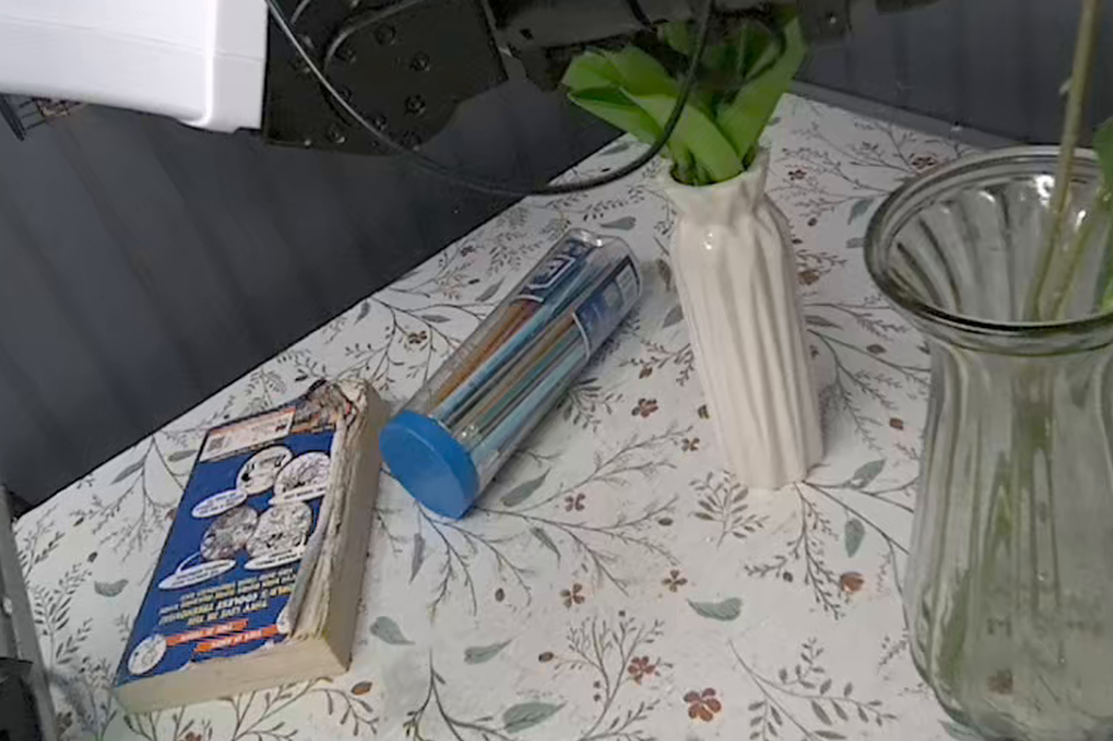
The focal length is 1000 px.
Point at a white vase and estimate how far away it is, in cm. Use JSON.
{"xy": [734, 262], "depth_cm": 47.3}
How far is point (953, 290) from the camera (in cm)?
33.8
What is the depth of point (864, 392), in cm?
58.6
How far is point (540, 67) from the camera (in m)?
0.342
